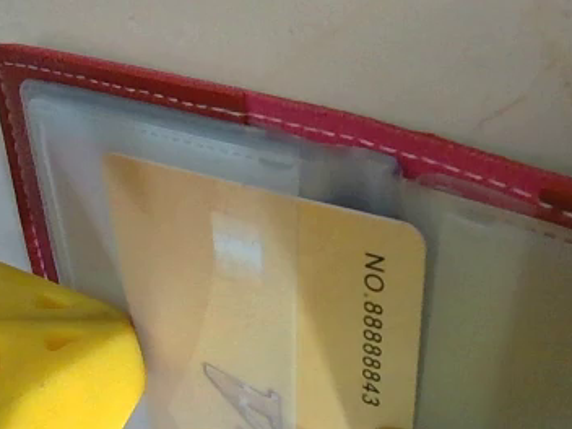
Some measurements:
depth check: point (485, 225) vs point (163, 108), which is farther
point (163, 108)
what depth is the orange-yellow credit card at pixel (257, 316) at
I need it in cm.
9.8 cm
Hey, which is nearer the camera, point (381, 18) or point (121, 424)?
point (381, 18)
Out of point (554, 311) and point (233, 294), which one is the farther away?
point (233, 294)
